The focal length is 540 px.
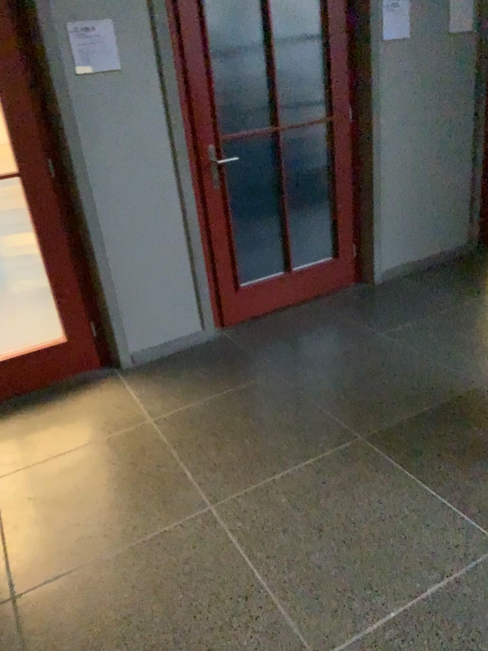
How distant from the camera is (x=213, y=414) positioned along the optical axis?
2.52 m

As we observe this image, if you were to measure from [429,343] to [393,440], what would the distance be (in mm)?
870

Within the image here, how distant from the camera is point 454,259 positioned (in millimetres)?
4039

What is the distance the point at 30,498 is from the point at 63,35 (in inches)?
78.3

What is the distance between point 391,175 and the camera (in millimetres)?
3611

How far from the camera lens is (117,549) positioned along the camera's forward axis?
1.83 m

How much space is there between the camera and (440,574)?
1582 millimetres

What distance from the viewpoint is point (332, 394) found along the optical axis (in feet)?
8.36

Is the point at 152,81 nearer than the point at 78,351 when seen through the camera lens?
Yes

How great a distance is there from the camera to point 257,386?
8.85ft

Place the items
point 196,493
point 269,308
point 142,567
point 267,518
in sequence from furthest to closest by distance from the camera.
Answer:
point 269,308, point 196,493, point 267,518, point 142,567

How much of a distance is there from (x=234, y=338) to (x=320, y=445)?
114cm

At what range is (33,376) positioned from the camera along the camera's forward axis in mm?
2900

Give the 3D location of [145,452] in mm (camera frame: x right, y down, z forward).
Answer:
(-417, 571, 2311)

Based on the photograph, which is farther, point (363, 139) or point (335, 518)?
point (363, 139)

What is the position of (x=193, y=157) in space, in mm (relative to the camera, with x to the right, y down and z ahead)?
(-270, -874, 2957)

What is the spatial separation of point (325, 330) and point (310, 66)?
156 cm

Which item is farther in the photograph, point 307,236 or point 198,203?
point 307,236

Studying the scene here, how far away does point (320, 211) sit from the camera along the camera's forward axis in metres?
3.78

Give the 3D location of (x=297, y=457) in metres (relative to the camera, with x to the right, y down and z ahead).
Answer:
(0.22, 0.55, 2.16)

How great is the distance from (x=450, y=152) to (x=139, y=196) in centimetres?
227

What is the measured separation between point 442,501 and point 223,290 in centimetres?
186

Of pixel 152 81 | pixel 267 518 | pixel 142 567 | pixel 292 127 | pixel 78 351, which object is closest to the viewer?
pixel 142 567
